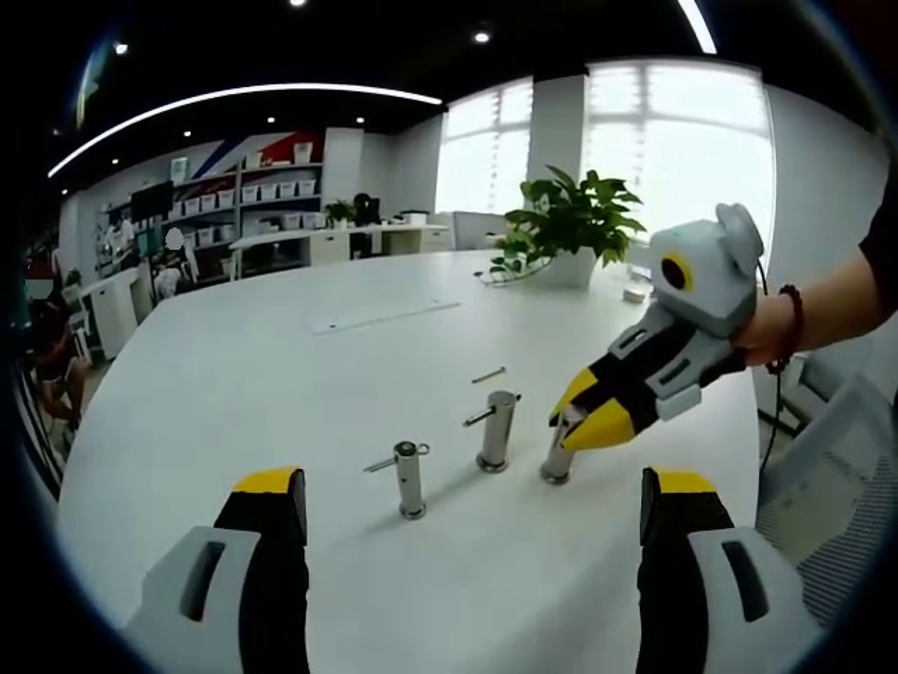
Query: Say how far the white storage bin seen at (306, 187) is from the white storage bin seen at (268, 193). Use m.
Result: 0.669
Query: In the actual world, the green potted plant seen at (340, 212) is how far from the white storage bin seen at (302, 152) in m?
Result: 2.341
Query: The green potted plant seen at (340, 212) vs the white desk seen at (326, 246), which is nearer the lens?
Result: white desk
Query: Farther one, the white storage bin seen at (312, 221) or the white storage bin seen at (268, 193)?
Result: white storage bin seen at (312, 221)
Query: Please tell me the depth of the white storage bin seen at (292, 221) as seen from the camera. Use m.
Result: 3.982
